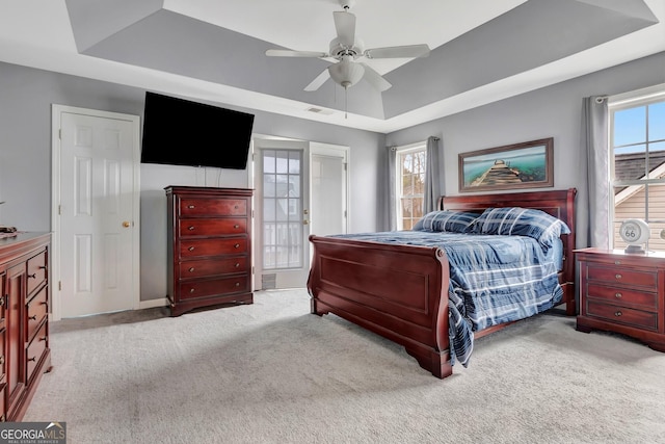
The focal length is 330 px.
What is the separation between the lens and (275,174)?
15.4 feet

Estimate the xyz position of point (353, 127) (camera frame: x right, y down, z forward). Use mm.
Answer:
(348, -1544, 5461)

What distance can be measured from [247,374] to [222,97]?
323 centimetres

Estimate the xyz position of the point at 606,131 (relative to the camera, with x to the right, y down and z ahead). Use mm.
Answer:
(2650, -875, 3236)

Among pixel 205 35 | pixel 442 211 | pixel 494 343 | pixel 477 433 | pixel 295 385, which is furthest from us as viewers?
pixel 442 211

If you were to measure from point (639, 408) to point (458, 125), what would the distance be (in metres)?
3.69

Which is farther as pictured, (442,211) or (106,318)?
(442,211)

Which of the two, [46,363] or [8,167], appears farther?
[8,167]

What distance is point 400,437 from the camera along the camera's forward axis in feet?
5.11

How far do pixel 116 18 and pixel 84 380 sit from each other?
2880mm

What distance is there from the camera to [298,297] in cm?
423

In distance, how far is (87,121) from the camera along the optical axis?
3.45 metres

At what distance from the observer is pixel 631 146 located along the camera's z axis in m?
3.25

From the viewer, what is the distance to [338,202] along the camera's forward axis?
17.5ft

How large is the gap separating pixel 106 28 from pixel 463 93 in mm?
3628

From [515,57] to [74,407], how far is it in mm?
4431

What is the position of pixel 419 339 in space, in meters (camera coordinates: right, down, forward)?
(0.59, 0.80, 2.27)

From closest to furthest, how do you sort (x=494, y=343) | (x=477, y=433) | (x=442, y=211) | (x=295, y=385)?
(x=477, y=433), (x=295, y=385), (x=494, y=343), (x=442, y=211)

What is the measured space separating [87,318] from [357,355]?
2823 mm

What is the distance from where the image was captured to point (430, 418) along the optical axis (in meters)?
1.70

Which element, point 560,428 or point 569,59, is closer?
point 560,428

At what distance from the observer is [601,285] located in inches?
112

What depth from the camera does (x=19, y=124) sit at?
3.15 metres
